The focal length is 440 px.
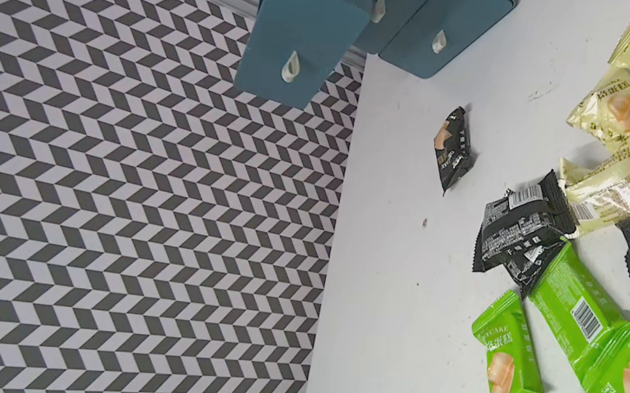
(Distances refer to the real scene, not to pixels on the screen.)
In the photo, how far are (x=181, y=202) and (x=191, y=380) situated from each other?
0.26 metres

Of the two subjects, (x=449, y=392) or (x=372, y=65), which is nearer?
(x=449, y=392)

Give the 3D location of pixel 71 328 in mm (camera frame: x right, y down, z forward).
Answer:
(-310, 168, 731)

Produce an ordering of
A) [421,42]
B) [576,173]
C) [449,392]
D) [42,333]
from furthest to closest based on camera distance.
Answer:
[42,333], [421,42], [449,392], [576,173]

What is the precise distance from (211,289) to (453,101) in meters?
0.50

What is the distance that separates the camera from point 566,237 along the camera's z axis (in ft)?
0.92

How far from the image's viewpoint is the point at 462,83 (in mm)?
474

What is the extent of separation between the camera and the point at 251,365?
2.584ft

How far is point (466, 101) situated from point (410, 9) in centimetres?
10.8

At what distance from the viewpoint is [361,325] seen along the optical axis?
1.933ft

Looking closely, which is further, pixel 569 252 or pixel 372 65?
pixel 372 65

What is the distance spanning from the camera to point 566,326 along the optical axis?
10.02 inches

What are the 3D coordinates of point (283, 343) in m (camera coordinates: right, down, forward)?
(-0.043, 0.238, 0.807)

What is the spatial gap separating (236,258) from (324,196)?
185mm

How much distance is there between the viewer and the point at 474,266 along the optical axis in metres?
0.31

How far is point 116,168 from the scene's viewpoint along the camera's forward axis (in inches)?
31.17

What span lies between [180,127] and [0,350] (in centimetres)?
35.6

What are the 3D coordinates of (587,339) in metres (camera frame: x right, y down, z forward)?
(0.167, 0.084, 0.236)

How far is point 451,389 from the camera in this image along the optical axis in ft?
1.23

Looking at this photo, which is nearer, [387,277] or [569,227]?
[569,227]

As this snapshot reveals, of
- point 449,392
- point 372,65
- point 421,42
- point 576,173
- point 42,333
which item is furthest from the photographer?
point 372,65

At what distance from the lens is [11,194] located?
74.7 centimetres

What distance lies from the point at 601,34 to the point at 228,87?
2.202 feet
